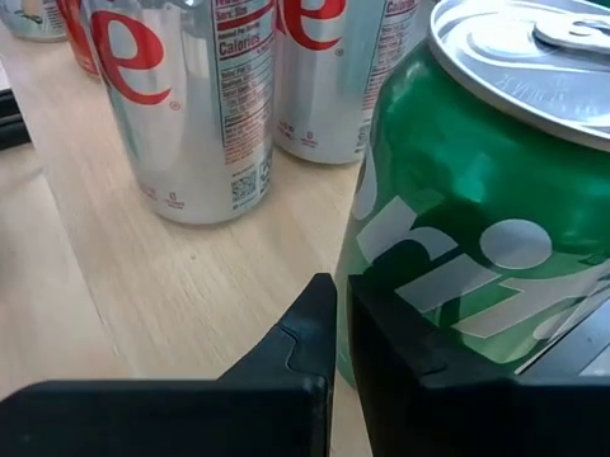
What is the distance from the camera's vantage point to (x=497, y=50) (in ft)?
0.233

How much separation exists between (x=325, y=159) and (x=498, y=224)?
0.156m

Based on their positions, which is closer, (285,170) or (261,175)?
(261,175)

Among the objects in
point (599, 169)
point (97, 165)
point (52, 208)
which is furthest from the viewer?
point (52, 208)

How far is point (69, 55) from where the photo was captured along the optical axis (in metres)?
0.275

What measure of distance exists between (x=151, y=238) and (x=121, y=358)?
2.21 inches

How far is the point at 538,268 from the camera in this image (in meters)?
0.072

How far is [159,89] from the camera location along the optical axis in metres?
0.136

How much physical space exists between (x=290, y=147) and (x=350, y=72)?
55 mm

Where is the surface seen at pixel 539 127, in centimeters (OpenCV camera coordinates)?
(3.6, -1.5, 6.2)

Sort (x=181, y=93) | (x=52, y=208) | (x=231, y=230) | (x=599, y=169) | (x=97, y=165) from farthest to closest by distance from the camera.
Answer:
(x=52, y=208) > (x=97, y=165) > (x=231, y=230) > (x=181, y=93) > (x=599, y=169)

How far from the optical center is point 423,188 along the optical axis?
0.247 ft

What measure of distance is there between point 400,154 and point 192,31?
0.082 meters

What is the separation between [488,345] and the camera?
0.308ft

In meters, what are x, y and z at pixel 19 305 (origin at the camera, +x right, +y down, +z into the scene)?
(-0.218, 0.059, 0.317)

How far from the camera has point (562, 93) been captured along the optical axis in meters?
0.065

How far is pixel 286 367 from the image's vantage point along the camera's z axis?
6.1cm

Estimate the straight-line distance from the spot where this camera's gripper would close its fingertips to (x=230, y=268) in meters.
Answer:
0.085

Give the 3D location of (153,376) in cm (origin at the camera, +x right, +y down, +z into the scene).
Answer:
(-5.5, 5.4, 15.1)

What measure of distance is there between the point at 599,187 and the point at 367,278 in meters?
0.054

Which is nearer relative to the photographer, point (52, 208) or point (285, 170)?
point (285, 170)

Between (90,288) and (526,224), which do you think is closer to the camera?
(526,224)

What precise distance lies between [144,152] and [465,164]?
0.131 m

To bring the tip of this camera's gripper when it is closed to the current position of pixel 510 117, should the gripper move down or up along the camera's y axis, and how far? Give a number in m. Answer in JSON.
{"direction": "up", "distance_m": 0.035}

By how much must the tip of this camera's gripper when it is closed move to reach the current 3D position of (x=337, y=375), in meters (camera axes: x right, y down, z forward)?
(0.000, 0.038, 0.045)

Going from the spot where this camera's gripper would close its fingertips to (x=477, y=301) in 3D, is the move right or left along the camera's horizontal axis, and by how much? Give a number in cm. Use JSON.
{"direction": "right", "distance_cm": 2.3}

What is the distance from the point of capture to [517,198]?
0.066 m
